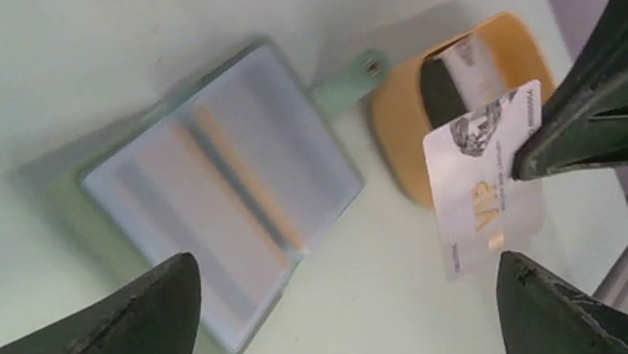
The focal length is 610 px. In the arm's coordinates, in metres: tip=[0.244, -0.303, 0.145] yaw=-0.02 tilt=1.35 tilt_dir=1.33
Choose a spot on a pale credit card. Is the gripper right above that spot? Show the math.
Pale credit card: at (490, 207)
Spot straight below the gripper: (109, 330)
Error right in the picture ≈ 0.109 m
Error up in the picture ≈ 0.050 m
Picture right, in the arm's axes = (cos(yaw), sin(yaw)) = (cos(-0.02), sin(-0.02)) = (1.000, -0.020)
Picture up, in the arm's axes = (-sin(yaw), cos(yaw)) = (0.020, 1.000)
Move = error right · picture right + error up · picture up = 0.109 · (1.000, -0.020) + 0.050 · (0.020, 1.000) = (0.110, 0.048) m
Target = tip + move = (0.244, -0.303) + (0.110, 0.048) = (0.354, -0.255) m
Distance to move = √(0.110² + 0.048²) = 0.120 m
Lined up (within 0.02 m)? 0.120 ≥ 0.02, so no
